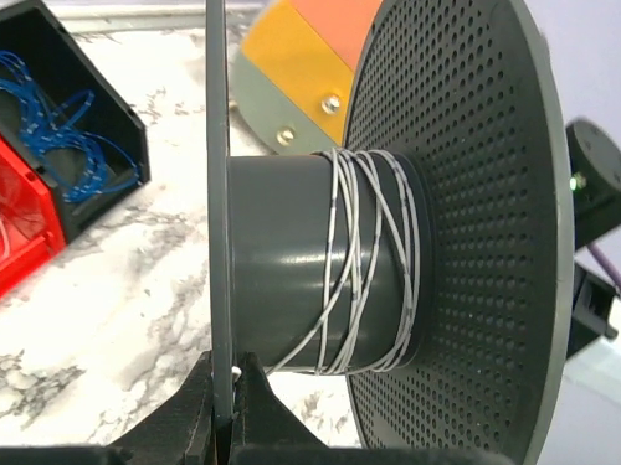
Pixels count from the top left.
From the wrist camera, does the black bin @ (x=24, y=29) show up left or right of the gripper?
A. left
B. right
A
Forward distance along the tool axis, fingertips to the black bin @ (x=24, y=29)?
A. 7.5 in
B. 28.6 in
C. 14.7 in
C
